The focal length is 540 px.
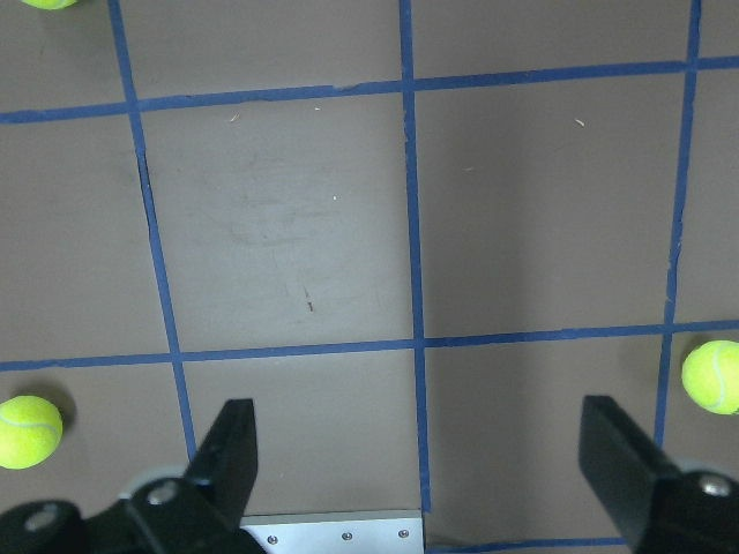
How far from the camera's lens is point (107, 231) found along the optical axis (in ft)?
1.64

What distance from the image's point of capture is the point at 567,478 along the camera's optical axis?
1.869 feet

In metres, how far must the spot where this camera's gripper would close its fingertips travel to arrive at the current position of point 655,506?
0.07

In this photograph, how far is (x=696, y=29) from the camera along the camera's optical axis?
448 mm

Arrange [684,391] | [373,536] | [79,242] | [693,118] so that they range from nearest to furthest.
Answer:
[693,118] → [79,242] → [684,391] → [373,536]

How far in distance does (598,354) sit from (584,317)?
0.04m

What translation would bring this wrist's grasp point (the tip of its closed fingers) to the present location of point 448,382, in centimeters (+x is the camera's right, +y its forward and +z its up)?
(5.8, 38.1, -6.9)

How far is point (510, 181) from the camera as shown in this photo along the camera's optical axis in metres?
0.48

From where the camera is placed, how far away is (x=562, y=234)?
1.631ft

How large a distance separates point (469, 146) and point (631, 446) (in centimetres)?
39.2

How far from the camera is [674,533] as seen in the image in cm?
8.2

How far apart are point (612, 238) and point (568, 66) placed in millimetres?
158

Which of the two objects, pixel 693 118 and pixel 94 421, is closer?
pixel 693 118

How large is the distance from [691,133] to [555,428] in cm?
30.8

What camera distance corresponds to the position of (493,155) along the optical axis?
1.568 ft

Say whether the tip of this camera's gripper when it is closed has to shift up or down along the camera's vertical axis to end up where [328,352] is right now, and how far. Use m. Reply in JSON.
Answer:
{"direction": "down", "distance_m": 0.038}

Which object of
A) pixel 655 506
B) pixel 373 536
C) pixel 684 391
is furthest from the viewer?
pixel 373 536

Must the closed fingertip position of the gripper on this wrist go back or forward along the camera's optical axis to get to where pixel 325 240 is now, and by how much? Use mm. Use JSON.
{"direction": "forward", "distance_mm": 342}

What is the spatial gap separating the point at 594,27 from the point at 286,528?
0.57 metres

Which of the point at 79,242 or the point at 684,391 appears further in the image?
the point at 684,391

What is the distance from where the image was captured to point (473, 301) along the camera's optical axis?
20.31 inches

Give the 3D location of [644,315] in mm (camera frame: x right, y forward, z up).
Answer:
(255, 519, -39)

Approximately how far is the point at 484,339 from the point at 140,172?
1.167 ft

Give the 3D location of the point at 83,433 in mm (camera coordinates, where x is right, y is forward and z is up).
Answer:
(-307, 559, -165)

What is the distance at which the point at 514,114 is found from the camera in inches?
18.44

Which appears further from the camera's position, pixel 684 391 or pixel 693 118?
pixel 684 391

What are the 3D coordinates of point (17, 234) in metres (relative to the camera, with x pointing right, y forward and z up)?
(-0.337, 0.501, 0.037)
